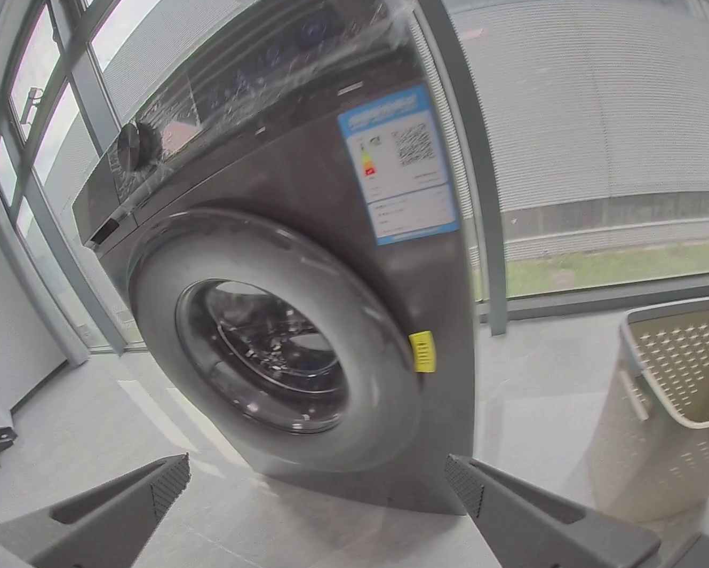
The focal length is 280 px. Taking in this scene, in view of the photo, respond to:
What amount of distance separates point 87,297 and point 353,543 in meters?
2.713

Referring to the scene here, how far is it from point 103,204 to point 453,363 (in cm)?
52.1

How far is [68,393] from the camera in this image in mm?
1629

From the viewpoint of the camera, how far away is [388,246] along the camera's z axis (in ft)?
0.795

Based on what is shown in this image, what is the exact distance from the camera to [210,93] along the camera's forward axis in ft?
0.672

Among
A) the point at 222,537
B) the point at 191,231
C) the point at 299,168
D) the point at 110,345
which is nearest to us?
the point at 299,168

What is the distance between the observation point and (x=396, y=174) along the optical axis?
0.211 m

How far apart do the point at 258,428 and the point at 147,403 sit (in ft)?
4.153

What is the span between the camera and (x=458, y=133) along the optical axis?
2.434 ft

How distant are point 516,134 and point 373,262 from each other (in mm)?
837

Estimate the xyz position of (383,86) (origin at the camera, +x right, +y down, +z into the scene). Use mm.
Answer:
(25, -143, 181)

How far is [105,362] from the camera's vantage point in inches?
78.78

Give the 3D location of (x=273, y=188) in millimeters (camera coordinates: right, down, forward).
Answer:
(-72, -89, 243)

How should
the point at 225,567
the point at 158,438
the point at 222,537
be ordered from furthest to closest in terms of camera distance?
the point at 158,438 > the point at 222,537 > the point at 225,567

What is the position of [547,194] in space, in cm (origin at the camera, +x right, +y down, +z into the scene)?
(64.3, -30.5, 82.7)

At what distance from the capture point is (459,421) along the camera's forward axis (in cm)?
31.6

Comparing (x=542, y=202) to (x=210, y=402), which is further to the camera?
(x=542, y=202)

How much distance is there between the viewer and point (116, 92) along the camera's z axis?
2.985 feet

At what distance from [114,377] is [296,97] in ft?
8.217

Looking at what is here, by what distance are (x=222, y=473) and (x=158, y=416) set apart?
0.659m

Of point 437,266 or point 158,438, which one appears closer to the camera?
point 437,266

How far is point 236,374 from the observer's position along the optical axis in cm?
47.1

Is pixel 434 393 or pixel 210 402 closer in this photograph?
pixel 434 393
